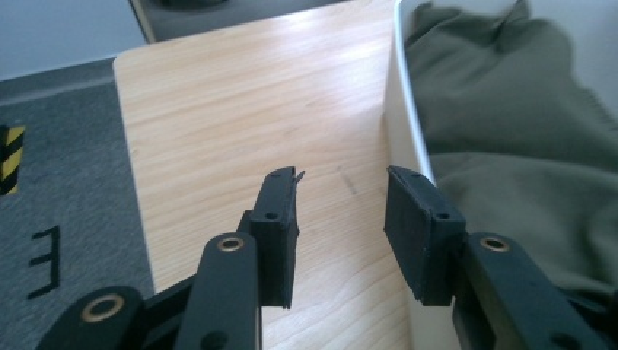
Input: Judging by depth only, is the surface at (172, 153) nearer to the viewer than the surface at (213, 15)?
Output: yes
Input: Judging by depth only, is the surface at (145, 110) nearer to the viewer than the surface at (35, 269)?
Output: yes
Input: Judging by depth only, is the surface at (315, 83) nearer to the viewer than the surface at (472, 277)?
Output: no
